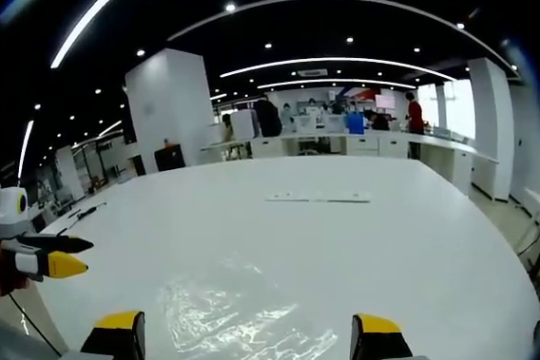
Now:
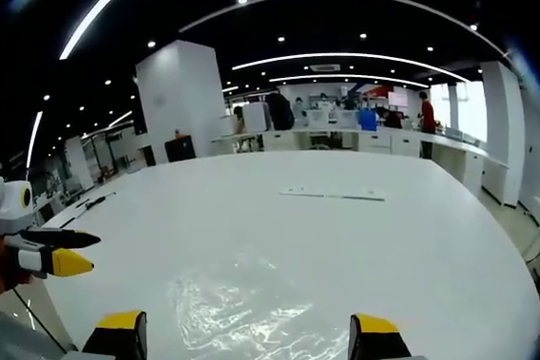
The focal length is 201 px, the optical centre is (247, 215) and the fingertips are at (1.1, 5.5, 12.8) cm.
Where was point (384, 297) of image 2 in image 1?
[370, 297]
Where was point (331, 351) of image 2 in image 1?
[316, 350]
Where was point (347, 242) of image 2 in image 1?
[333, 245]
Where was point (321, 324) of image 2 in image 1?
[306, 323]
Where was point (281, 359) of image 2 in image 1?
[267, 358]
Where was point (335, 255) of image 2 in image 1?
[320, 258]
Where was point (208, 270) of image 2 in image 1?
[196, 275]
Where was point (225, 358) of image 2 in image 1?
[214, 359]
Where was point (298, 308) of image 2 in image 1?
[283, 309]
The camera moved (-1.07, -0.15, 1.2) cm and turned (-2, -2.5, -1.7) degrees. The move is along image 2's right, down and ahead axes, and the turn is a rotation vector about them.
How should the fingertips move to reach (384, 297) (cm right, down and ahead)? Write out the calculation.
Match in image 1: (370, 297)
Lens distortion: too large to triangulate
Depth ≈ 20.5 cm
Right of the camera ≈ 18.3 cm
Down from the camera ≈ 10.9 cm
From the fingertips = (right, down, depth) − fingertips = (18.3, 10.9, 20.5) − (1.1, 5.5, 12.8) = (17.2, 5.4, 7.7) cm
If I closed now, would that point be between the fingertips? no
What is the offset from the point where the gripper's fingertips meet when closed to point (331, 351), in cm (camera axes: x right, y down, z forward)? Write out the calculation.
Match in image 1: (316, 350)
Lens distortion: too large to triangulate
Depth ≈ 16.6 cm
Right of the camera ≈ 9.1 cm
Down from the camera ≈ 14.7 cm
From the fingertips = (right, down, depth) − fingertips = (9.1, 14.7, 16.6) − (1.1, 5.5, 12.8) = (8.0, 9.2, 3.8) cm
If I closed now, would that point be between the fingertips? no
